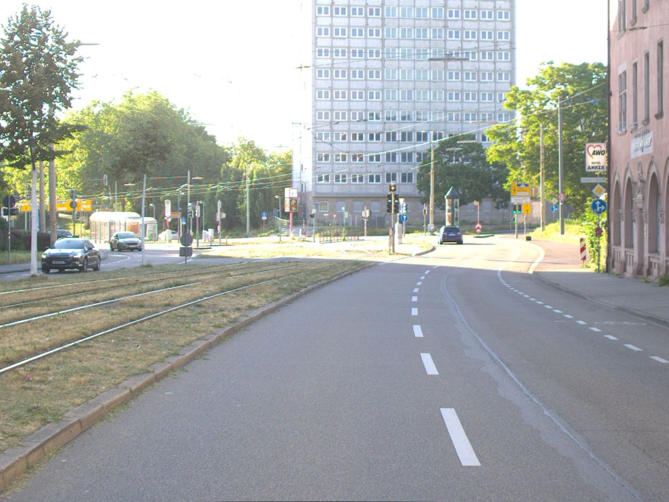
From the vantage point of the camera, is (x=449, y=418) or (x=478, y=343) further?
(x=478, y=343)

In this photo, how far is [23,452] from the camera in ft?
29.4

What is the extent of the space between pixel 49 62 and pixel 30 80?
100cm

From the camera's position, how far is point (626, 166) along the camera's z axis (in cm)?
5452

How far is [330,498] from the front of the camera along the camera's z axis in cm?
819

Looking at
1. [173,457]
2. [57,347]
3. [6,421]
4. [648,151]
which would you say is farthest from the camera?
[648,151]

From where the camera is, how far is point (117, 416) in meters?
11.4

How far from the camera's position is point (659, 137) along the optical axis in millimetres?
45652

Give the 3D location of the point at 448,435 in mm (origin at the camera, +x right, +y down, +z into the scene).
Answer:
(858, 1373, 10783)

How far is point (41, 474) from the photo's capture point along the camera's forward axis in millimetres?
8712

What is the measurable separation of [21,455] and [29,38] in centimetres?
3598

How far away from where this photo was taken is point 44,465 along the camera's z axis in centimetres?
897

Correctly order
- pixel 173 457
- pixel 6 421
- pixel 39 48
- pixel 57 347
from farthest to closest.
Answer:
pixel 39 48, pixel 57 347, pixel 6 421, pixel 173 457

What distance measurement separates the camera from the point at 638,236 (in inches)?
2022

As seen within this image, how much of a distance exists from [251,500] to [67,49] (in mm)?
36540

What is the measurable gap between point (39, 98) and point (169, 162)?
660 inches

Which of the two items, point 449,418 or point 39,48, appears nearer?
point 449,418

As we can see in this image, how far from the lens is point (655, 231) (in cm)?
4768

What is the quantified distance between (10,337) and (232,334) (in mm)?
3521

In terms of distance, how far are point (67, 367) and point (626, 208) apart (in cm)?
4318

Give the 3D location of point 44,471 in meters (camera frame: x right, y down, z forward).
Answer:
(-1.79, 1.35, 8.81)

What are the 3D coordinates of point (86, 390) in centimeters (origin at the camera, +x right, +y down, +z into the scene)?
(-212, 119, 1220)

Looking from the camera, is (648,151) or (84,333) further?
(648,151)
